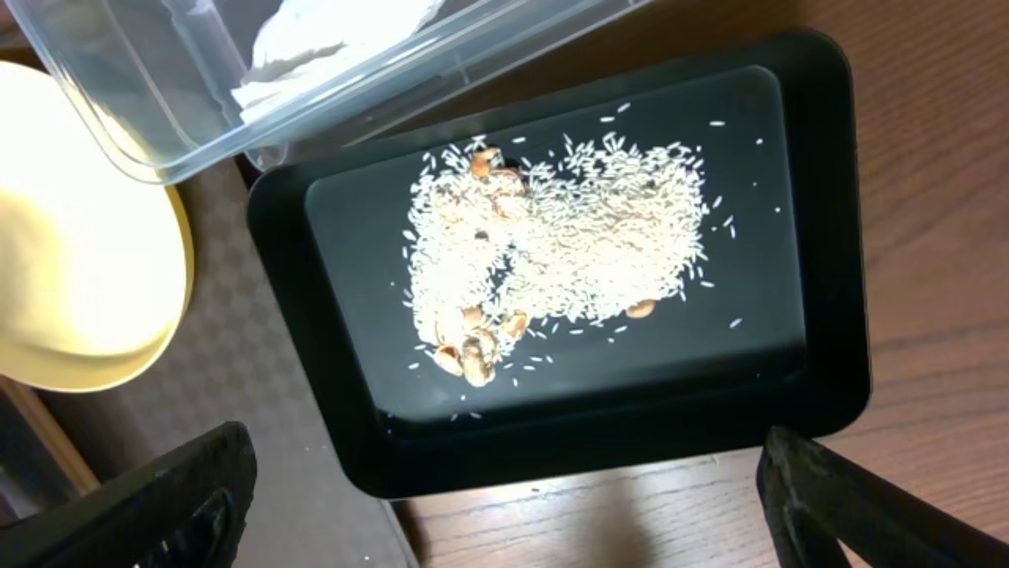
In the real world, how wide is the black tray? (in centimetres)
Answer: about 19.1 centimeters
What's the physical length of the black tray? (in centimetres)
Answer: about 27.4 centimeters
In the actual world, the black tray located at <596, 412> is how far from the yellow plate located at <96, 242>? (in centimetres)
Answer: about 31.1 centimeters
